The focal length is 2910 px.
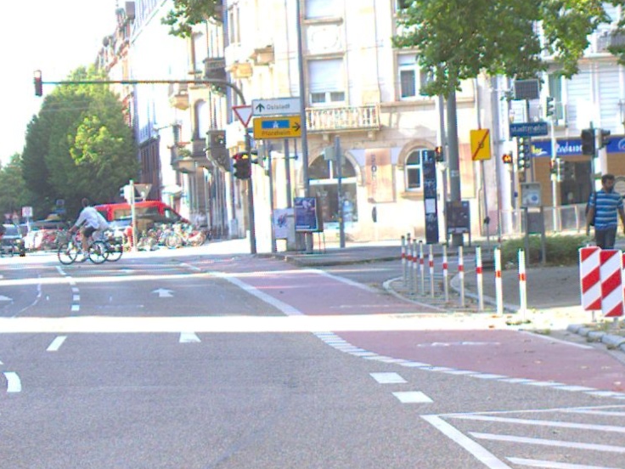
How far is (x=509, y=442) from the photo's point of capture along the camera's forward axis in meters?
19.2

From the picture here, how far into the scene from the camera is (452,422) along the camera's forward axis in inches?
813

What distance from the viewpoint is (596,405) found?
22616 millimetres

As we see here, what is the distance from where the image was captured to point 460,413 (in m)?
21.9

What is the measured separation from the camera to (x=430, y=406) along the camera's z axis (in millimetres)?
22678

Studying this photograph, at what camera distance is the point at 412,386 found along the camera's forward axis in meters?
25.9

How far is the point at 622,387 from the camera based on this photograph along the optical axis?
2469 cm

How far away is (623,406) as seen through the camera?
22.4 m
